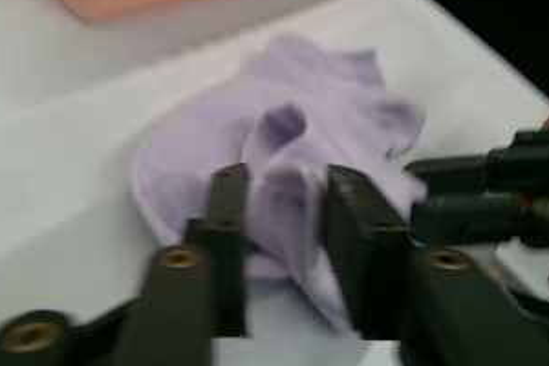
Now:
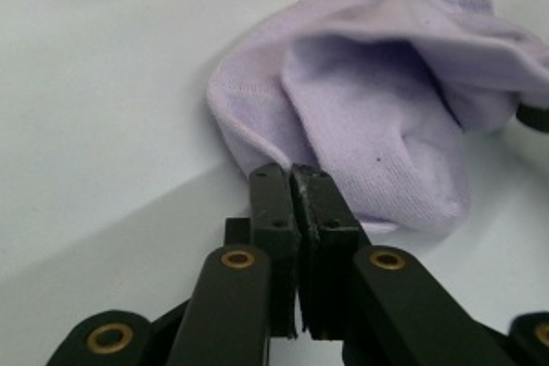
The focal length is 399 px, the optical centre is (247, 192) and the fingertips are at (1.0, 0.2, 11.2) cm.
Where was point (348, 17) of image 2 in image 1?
[265, 95]
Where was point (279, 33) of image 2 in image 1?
[198, 115]
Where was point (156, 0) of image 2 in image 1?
[84, 98]
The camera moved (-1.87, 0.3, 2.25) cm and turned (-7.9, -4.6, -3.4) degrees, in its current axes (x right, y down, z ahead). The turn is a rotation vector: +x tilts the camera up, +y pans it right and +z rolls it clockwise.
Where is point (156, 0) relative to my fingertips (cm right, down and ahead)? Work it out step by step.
Same point in image 1: (84, 98)
Lens distortion: small
Without the rotation = (84, 98) rotated by (7.9, 4.6, 3.4) degrees = (122, 32)
Shift in x = 122 - 156 = -34 px
Pixels from centre = 122 - 247 = -125 px
Depth = (focal length * move right - pixels from centre * move ahead) / shift = (399 * (-1.87) - (-125) * 2.25) / (-34) = (-746.13 - (-281.25)) / (-34) = -464.88 / (-34) = 13.7 cm
Right of the camera = (x - centre x) * depth / focal length = (156 - 247) * 13.7 / 399 = -3.1 cm
Down from the camera = (y - centre y) * depth / focal length = (0 - 192) * 13.7 / 399 = -6.6 cm
From the fingertips = (right, down, depth) - fingertips = (-3.1, -6.6, 13.7) - (1.0, 0.2, 11.2) = (-4.1, -6.8, 2.5) cm
Between the fingers? no
